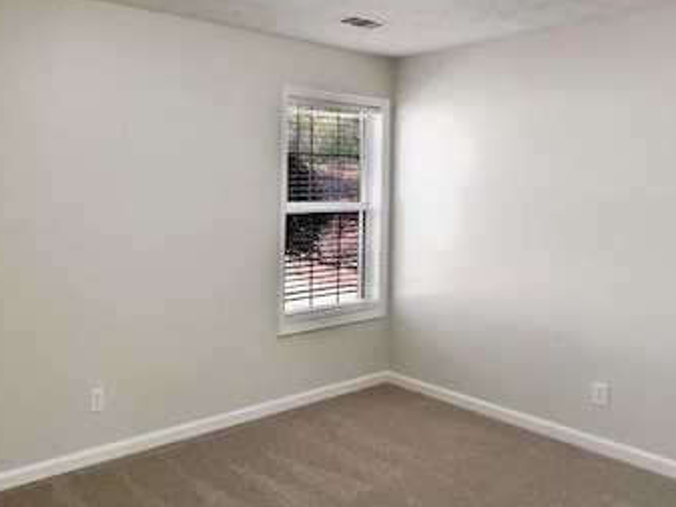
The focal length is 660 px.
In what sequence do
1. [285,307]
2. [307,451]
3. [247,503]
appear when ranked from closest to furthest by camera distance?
[247,503] < [307,451] < [285,307]

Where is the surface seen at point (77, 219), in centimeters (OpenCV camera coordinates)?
(-129, -16, 326)

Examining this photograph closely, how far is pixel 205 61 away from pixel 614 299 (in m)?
2.57

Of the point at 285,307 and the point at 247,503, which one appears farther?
the point at 285,307

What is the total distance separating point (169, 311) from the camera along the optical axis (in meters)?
3.64

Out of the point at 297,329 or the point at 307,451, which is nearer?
the point at 307,451

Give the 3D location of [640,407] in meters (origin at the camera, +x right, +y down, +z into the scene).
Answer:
(1.61, 0.83, 3.45)

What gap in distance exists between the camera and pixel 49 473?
316 centimetres

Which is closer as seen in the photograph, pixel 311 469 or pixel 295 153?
pixel 311 469

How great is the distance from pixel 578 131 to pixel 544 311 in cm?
103

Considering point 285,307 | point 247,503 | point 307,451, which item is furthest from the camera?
point 285,307

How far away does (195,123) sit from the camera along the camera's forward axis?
12.1 feet

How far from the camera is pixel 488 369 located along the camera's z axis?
4.20 metres

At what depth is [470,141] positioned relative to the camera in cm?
428

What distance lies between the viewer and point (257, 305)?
159 inches

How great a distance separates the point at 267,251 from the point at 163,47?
1268mm

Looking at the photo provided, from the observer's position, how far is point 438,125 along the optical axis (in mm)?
4478

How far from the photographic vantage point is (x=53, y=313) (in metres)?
3.19

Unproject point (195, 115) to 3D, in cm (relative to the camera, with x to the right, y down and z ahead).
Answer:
(-78, -74, 369)

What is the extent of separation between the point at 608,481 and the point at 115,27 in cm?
334

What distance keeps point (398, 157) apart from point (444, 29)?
1.11m

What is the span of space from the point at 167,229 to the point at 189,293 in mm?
384

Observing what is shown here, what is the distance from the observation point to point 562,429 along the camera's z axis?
149 inches
